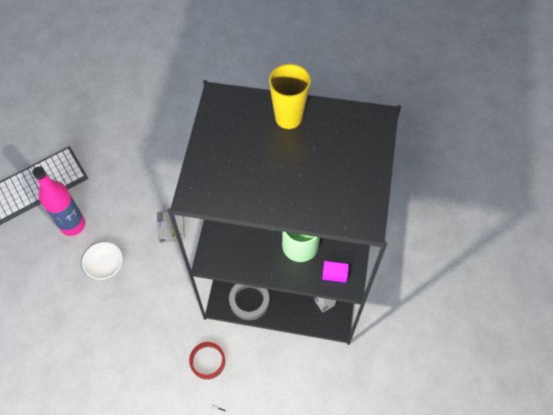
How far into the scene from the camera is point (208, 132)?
122.7 centimetres

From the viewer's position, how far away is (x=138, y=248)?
1811mm

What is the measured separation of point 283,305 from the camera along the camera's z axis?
1718 mm

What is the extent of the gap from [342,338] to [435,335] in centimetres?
24.2

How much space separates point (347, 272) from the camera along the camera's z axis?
4.688 feet

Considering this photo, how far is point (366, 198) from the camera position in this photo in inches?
45.74

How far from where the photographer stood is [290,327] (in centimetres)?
169.1

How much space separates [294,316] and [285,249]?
1.113ft

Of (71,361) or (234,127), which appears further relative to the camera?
(71,361)

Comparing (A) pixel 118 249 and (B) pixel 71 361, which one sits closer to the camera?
(B) pixel 71 361

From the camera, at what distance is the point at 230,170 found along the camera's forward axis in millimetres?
1189

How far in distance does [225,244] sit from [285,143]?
344 mm

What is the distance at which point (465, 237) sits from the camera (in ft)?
5.993

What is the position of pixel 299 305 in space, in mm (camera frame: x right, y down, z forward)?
(62, 258, 1719)

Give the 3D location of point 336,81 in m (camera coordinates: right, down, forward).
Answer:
(0.192, -0.402, 2.075)

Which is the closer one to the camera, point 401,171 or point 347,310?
point 347,310

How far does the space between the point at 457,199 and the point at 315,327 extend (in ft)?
1.853
